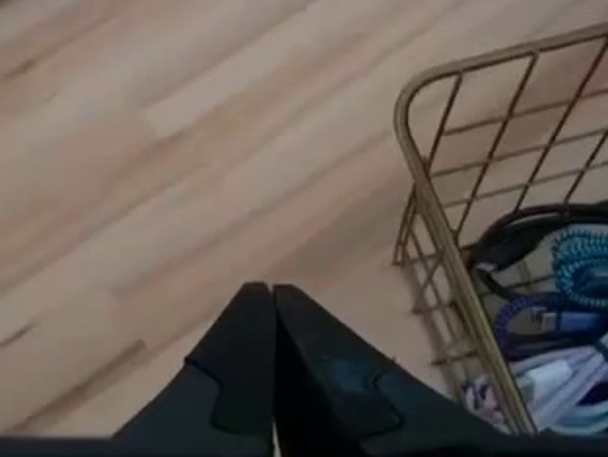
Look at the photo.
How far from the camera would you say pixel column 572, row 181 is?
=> Maybe 35.6 centimetres.
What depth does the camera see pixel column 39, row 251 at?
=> It's roughly 31.2 centimetres from the lens.
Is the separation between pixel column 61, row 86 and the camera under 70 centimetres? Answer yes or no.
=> yes
